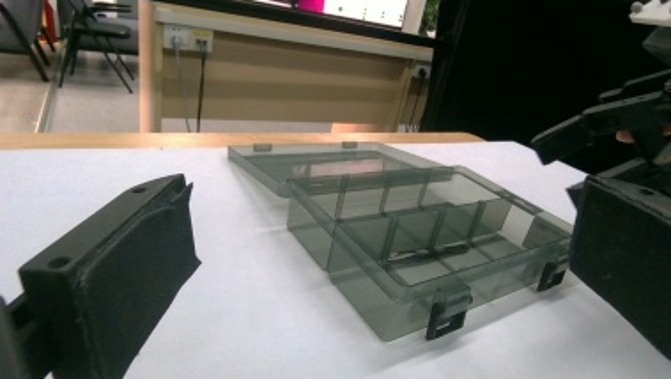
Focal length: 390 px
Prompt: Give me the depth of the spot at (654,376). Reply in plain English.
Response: About 229 mm.

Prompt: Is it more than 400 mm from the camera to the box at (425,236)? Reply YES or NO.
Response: NO

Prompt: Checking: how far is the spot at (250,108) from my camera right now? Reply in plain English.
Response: It's 1610 mm away.

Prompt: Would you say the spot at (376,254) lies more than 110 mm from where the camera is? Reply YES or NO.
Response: YES

